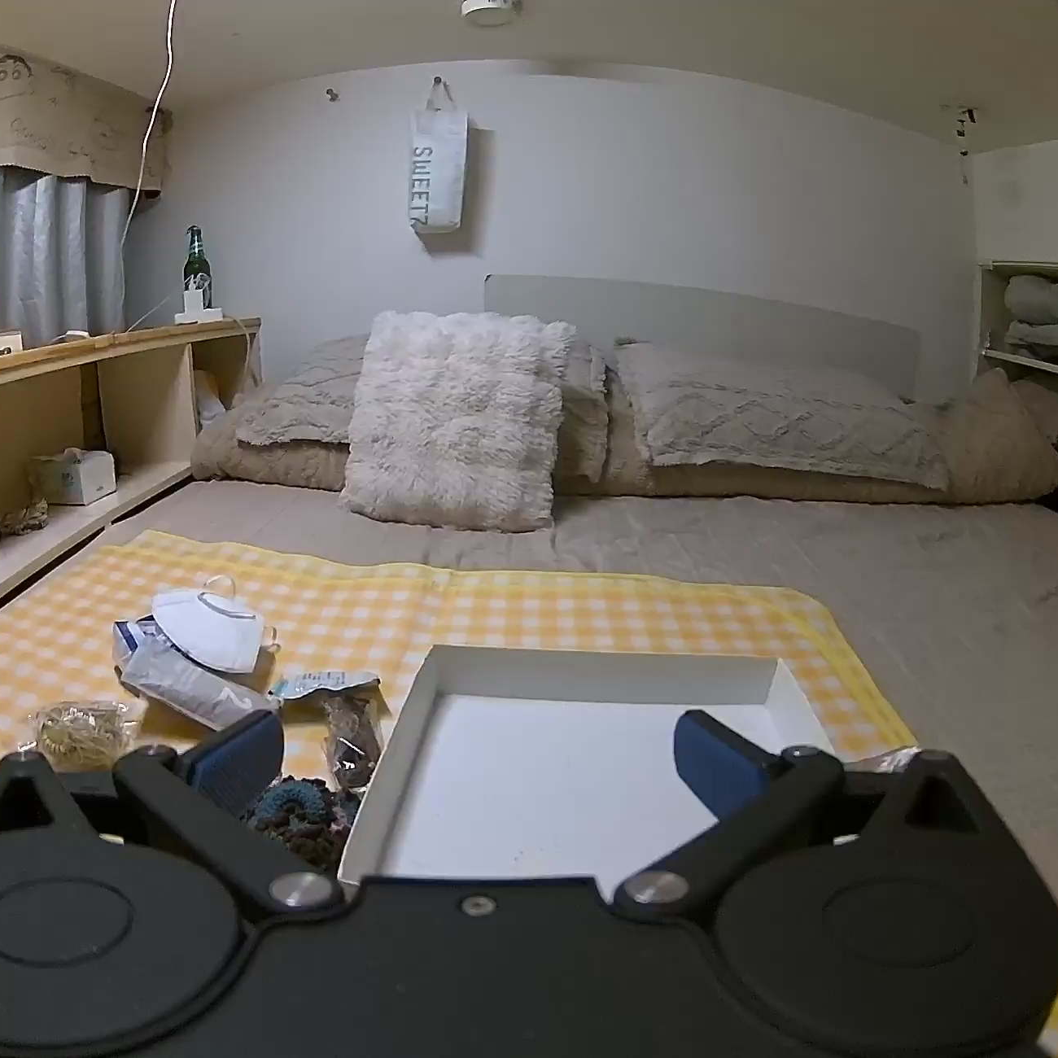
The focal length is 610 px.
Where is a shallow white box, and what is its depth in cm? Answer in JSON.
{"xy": [522, 762], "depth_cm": 45.4}
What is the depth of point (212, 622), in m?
0.541
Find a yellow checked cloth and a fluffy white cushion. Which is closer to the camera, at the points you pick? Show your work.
Yellow checked cloth: pixel (43, 652), depth ≈ 51.7 cm
Fluffy white cushion: pixel (454, 424), depth ≈ 92.3 cm
Compare the depths: 51.7 < 92.3
Answer: yellow checked cloth
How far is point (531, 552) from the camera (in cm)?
85.1
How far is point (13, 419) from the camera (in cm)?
81.8
